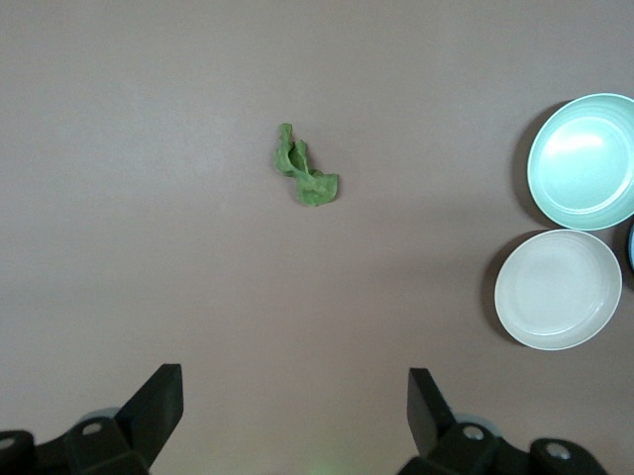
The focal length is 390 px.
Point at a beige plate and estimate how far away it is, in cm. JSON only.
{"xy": [557, 289], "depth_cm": 61.2}
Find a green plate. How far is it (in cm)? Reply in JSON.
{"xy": [585, 160], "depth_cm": 57.6}
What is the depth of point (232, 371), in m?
0.65
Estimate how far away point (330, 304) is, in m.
0.63
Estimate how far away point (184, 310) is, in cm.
62.9
